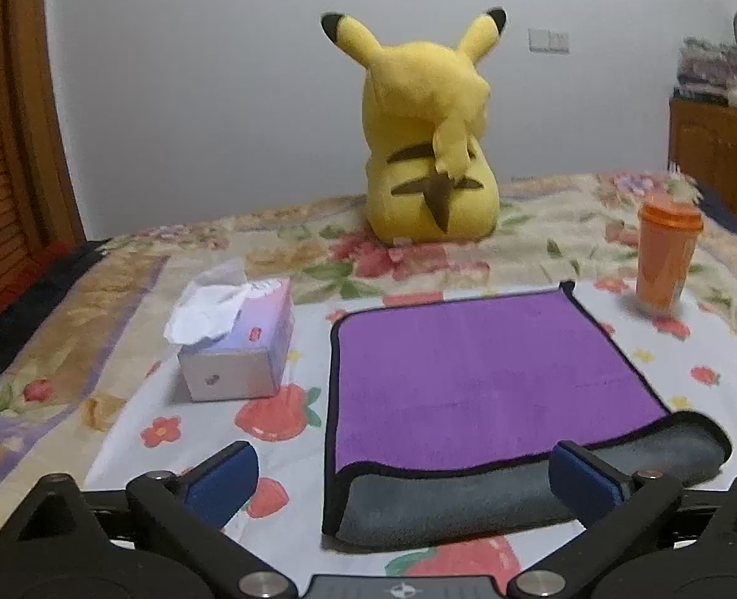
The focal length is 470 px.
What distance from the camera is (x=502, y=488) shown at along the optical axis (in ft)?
0.929

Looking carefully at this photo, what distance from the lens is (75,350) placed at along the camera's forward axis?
541mm

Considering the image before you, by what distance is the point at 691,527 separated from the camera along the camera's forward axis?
2.92 inches

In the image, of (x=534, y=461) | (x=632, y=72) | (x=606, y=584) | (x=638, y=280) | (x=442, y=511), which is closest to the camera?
(x=606, y=584)

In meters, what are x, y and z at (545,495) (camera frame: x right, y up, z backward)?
(0.114, -0.126, -0.270)

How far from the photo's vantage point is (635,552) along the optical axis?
6.4 cm

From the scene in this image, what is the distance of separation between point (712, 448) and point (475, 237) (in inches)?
21.99

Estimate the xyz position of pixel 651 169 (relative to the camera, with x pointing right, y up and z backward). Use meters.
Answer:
(1.225, 0.599, -1.738)

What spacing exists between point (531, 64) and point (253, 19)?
41.15 inches

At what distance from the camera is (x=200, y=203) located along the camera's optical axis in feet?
5.746

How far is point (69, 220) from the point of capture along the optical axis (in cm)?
160.8

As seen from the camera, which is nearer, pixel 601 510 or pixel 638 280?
pixel 601 510

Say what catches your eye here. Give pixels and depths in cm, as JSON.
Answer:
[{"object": "orange lidded cup", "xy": [666, 254], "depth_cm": 44.7}, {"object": "tissue box", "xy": [237, 342], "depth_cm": 41.0}, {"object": "purple towel", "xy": [483, 367], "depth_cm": 42.8}, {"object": "yellow plush toy", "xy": [432, 147], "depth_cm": 73.2}]

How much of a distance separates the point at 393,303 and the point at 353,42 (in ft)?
1.765

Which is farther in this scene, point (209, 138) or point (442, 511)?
point (209, 138)

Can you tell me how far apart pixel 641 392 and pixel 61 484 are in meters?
0.425

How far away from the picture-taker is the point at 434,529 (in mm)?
265

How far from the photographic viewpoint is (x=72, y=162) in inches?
63.78
